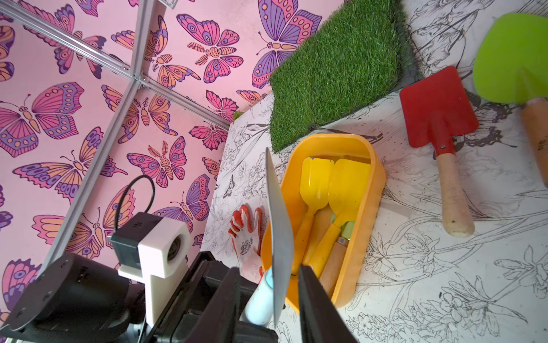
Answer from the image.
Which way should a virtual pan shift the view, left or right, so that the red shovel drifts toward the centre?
right
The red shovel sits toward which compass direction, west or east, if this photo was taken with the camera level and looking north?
east
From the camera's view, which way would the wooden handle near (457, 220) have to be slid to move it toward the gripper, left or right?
left
